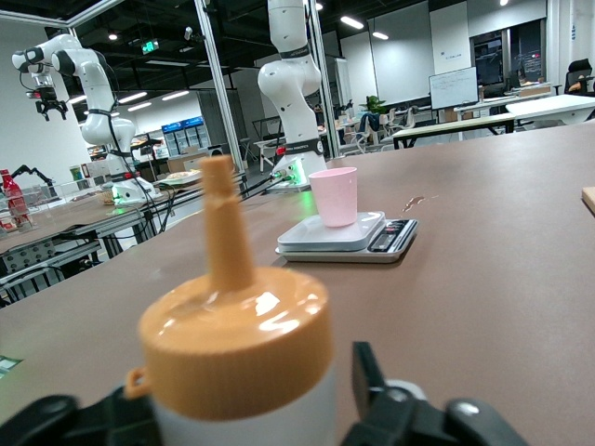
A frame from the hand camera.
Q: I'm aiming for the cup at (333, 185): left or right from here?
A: right
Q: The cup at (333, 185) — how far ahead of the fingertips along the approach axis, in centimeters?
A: 38.2 centimeters
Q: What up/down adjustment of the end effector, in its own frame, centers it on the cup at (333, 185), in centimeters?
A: 7.4 centimeters up
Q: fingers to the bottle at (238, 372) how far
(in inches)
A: 3.1 inches
